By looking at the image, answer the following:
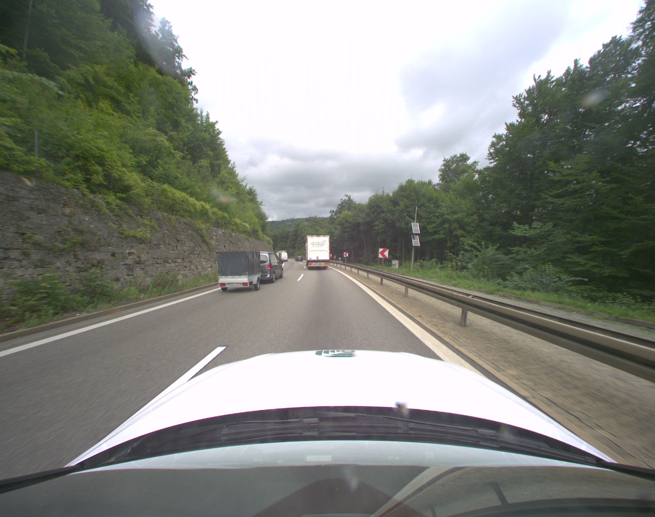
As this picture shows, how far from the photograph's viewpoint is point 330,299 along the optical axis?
8829 mm

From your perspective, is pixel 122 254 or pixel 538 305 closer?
pixel 122 254

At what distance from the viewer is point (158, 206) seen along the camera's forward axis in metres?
12.8

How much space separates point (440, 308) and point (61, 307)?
10528 mm

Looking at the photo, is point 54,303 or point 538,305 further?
point 538,305

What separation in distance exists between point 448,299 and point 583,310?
24.3 feet

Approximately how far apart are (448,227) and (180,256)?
107 ft

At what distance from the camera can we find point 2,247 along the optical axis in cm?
588

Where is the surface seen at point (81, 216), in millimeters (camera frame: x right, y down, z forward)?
(-8249, -1302, 8066)

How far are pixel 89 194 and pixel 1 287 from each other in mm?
4427

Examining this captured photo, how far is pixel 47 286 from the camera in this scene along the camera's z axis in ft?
19.7

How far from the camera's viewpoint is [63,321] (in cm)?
596

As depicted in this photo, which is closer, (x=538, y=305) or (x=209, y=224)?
(x=538, y=305)

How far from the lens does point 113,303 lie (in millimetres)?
7682

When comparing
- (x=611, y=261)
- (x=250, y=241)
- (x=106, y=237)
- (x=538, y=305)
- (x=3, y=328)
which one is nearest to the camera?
(x=3, y=328)

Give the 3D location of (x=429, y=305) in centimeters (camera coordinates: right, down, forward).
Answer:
(322, 157, 813)

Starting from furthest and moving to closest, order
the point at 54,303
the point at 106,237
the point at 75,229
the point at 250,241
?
the point at 250,241 → the point at 106,237 → the point at 75,229 → the point at 54,303

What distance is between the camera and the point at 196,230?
15576 mm

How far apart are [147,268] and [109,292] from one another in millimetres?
2682

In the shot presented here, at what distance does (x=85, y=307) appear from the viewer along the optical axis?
7086 mm

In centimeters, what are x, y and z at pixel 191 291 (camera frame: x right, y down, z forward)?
(-655, 161, 1146)

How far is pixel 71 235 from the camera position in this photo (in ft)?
24.7

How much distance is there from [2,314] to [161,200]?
898cm
